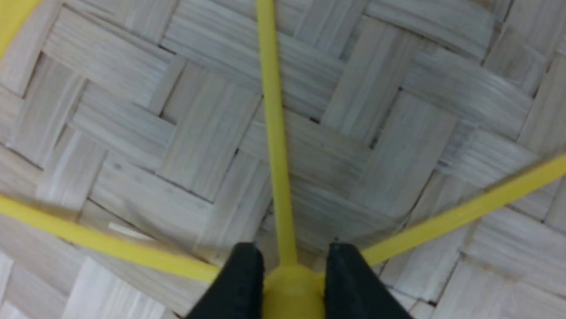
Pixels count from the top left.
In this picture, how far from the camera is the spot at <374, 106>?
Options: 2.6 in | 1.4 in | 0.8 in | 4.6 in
4.6 in

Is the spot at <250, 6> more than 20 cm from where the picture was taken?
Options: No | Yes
No

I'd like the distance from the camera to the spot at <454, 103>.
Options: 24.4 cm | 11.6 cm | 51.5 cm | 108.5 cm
11.6 cm

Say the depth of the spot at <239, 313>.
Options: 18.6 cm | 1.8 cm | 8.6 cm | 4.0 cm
8.6 cm

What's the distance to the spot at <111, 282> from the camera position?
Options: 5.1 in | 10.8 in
5.1 in

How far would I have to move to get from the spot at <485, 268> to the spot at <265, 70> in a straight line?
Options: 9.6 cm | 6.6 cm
6.6 cm

